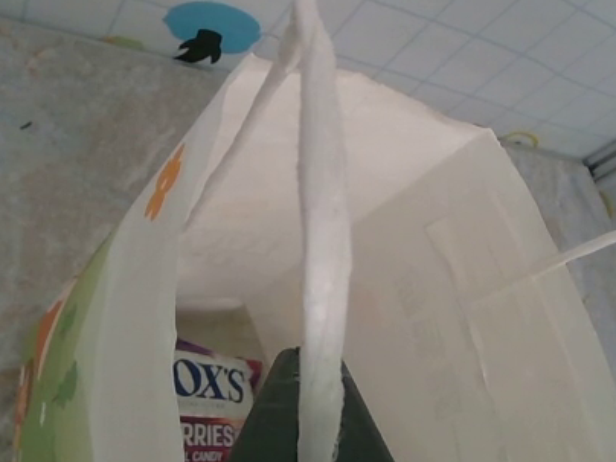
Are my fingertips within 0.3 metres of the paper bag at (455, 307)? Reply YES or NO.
YES.
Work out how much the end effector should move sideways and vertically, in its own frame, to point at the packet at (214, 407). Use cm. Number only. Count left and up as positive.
[4.8, -18.5]
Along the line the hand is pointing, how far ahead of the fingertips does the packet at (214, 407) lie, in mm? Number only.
155
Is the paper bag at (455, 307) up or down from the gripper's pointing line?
down
